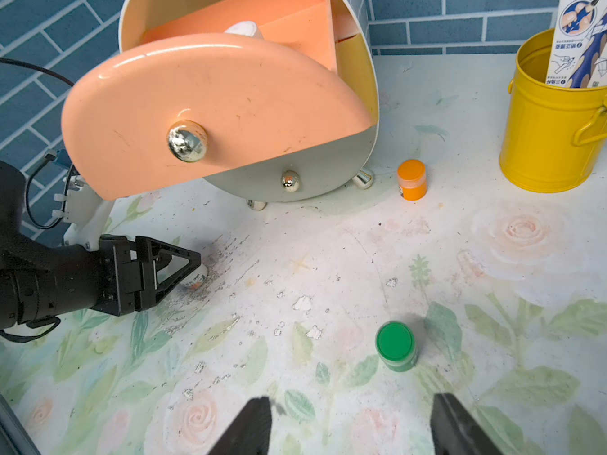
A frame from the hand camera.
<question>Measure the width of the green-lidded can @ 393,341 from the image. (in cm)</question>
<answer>3.3</answer>
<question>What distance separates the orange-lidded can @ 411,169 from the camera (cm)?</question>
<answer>35.4</answer>
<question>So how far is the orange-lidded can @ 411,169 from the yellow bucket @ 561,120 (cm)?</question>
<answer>14.4</answer>
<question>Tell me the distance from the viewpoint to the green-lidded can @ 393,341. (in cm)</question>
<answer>25.6</answer>
